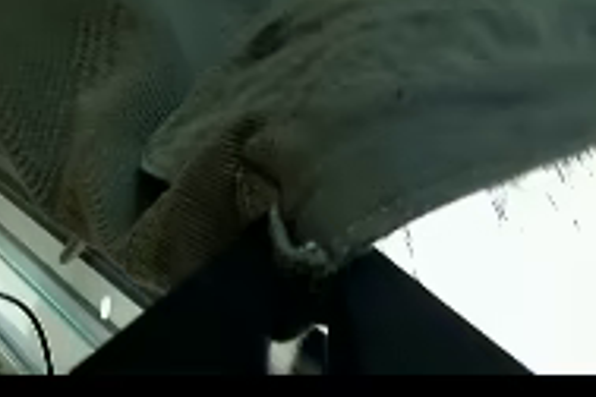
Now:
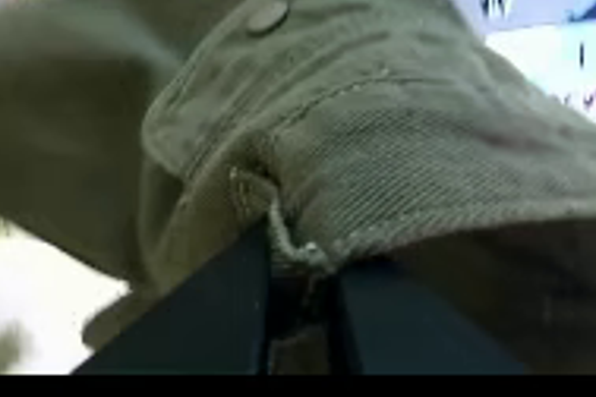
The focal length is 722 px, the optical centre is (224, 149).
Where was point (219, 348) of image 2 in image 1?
on the gripper
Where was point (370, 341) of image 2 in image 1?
on the gripper
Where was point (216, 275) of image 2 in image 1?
on the gripper
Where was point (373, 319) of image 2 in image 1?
on the gripper
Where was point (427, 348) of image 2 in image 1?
on the gripper
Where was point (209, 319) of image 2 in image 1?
on the gripper
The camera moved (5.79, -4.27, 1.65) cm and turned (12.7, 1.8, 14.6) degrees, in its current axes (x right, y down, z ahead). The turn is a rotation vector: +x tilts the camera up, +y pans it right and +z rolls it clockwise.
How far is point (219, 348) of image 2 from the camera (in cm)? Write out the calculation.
Same point in image 1: it moves with the camera, so can't triangulate
Estimated depth ≈ 10.6 cm
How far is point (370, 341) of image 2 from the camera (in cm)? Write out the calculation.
Same point in image 1: it moves with the camera, so can't triangulate
Estimated depth ≈ 11.0 cm
